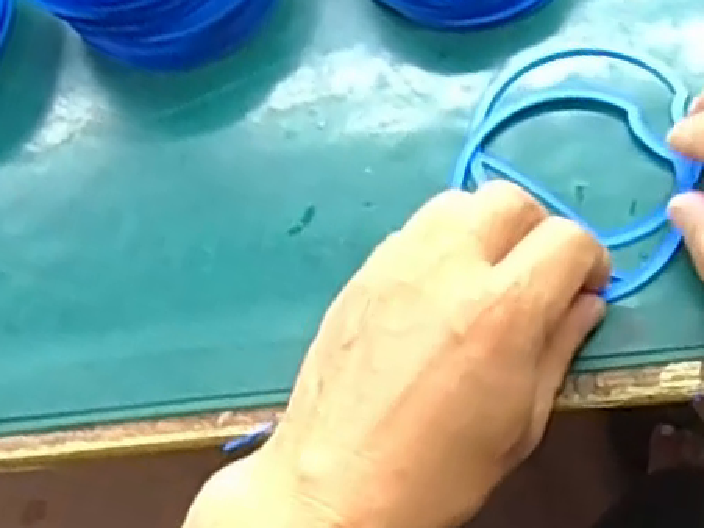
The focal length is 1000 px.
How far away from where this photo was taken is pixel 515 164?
0.402 metres

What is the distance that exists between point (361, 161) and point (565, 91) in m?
0.088

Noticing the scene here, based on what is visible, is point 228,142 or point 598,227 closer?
point 598,227

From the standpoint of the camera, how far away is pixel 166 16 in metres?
0.437

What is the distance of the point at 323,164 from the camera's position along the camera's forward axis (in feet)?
1.387

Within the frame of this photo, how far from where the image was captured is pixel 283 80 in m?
0.445

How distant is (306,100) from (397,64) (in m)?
0.041

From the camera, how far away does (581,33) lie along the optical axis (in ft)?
1.386

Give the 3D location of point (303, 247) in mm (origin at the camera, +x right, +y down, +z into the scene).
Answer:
(-17, -6, 411)

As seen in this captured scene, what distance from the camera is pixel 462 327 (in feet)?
0.996

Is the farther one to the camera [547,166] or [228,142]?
[228,142]

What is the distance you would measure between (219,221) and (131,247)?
35 mm

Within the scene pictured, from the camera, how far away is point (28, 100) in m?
0.471

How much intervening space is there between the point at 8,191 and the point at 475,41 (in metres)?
0.202

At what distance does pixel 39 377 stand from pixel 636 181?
0.789ft

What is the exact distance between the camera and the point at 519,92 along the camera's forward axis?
1.361ft

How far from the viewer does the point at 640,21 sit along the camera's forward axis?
0.417 meters

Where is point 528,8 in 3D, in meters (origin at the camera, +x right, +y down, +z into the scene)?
(0.078, -0.110, 0.434)

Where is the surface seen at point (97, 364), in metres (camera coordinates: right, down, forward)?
(-0.093, 0.039, 0.411)

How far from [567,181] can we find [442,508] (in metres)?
0.152
